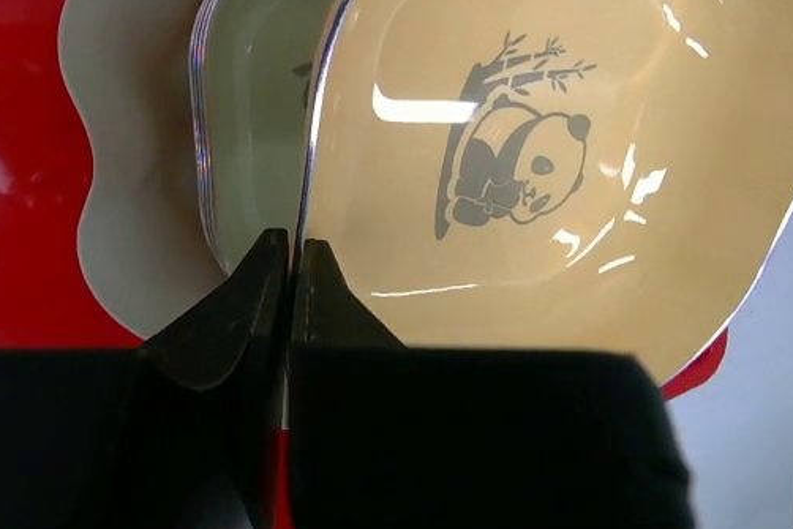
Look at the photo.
How far forward of the tool tip is the stacked small plates @ [266, 30], along the tool axis in m?
Around 0.098 m.
How far forward of the tool tip is the scalloped plate @ [131, 109], along the tool axis in m?
Around 0.048 m.
How far forward of the tool tip is the yellow plate @ [558, 109], along the tool axis in m?
Around 0.041 m.
Give the horizontal offset in the image from the fingertips to the scalloped plate @ [131, 109]. Answer in m.
0.049 m left.
quick check: the yellow plate @ [558, 109] left or right of the tool tip
Right.
Is the tool tip left of the stacked small plates @ [266, 30]?
Nope.
